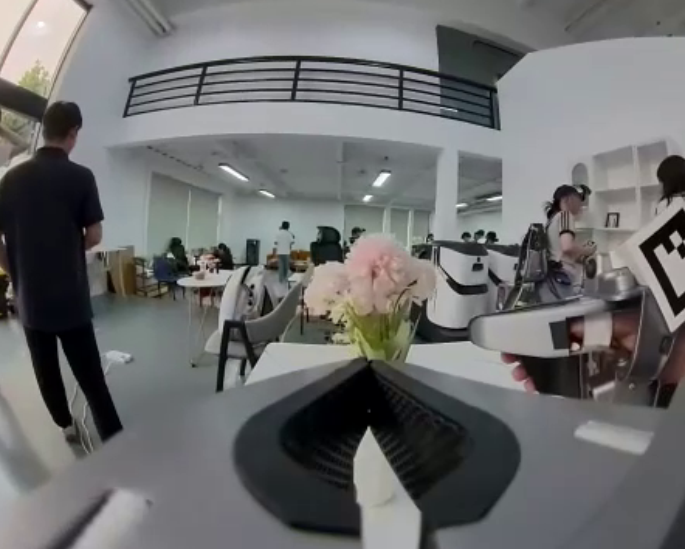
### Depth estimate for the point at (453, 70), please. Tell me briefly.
Roughly 3.21 metres.

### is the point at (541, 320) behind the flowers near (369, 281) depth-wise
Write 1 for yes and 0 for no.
0

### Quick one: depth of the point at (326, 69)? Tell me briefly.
Estimated at 2.61 metres.

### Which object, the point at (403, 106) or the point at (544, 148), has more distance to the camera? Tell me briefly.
Looks like the point at (403, 106).

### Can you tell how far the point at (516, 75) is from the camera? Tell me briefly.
2.01 metres, roughly.

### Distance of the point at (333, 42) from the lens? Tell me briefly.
Maybe 2.53 metres.

